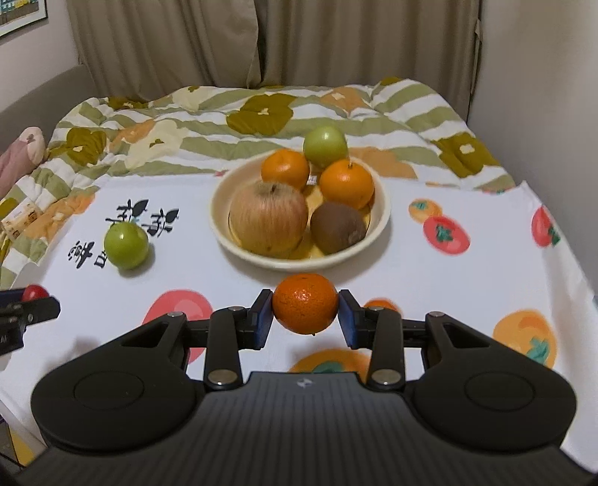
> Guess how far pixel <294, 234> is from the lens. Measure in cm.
24.8 centimeters.
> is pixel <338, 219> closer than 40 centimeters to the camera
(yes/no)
Yes.
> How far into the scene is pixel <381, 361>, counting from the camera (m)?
0.064 meters.
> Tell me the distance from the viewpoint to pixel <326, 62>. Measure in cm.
115.5 centimeters.
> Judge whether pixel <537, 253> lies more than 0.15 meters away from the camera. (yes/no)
Yes.
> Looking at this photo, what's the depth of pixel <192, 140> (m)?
0.822 meters.
